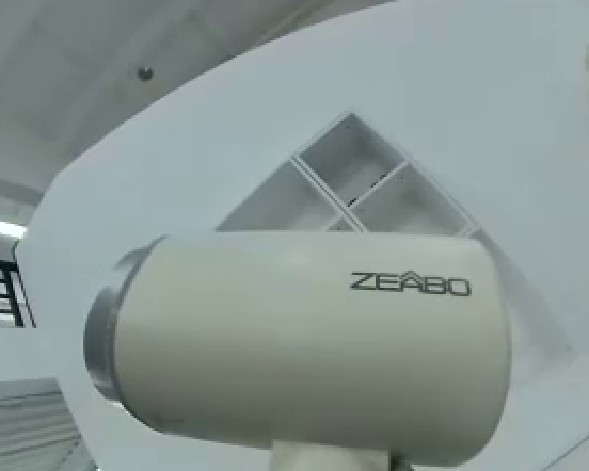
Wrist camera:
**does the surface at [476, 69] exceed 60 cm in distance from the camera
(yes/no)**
Yes.

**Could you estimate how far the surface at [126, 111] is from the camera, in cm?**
The surface at [126, 111] is at a depth of 444 cm.

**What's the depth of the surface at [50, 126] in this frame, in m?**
The surface at [50, 126] lies at roughly 3.74 m from the camera.

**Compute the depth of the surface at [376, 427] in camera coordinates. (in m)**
The surface at [376, 427] sits 0.07 m from the camera.

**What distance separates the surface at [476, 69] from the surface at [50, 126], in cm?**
The distance of the surface at [476, 69] from the surface at [50, 126] is about 457 cm.

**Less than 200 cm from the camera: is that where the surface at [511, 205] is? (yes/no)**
Yes.

